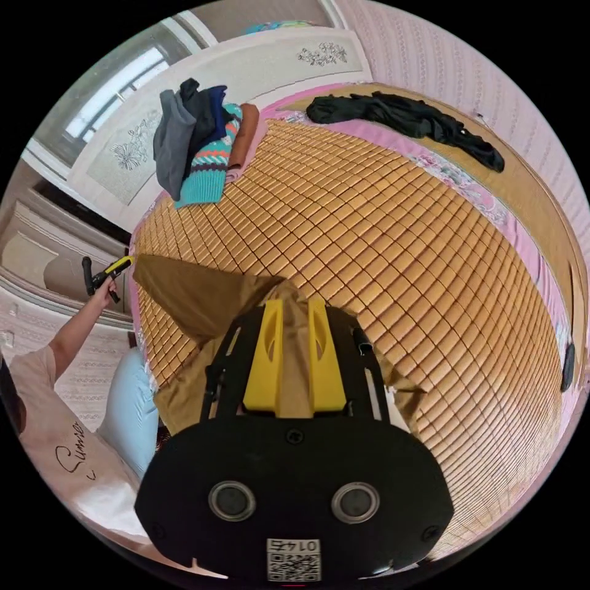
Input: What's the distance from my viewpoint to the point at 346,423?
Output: Roughly 47 millimeters.
